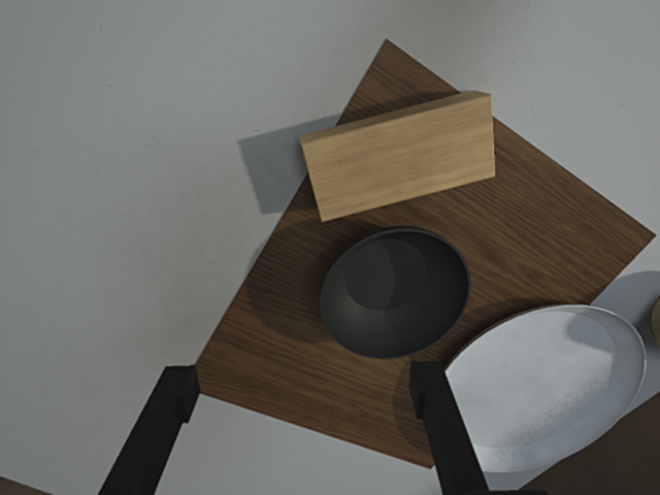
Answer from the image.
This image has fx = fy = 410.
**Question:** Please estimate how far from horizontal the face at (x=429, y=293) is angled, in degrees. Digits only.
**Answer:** 43

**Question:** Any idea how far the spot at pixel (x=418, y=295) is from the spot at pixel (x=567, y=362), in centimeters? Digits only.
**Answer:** 18.0

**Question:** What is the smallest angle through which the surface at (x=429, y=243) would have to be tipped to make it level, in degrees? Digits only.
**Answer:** 50

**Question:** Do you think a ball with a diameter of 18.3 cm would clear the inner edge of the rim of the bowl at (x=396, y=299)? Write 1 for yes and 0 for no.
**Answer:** 0

